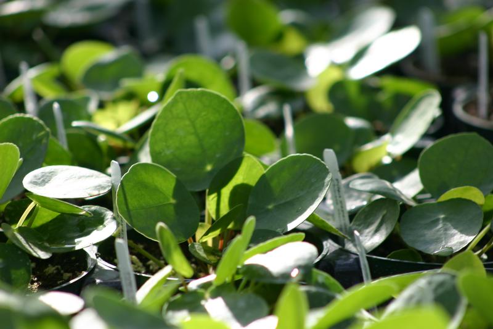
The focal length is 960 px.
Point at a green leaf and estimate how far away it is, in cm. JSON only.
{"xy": [196, 136], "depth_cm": 66.1}
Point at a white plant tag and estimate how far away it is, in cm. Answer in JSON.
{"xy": [337, 193], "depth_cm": 67.6}
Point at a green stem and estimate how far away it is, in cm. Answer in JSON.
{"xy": [145, 254], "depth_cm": 64.5}
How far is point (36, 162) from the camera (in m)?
0.662
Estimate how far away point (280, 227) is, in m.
0.622
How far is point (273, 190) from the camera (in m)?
0.636
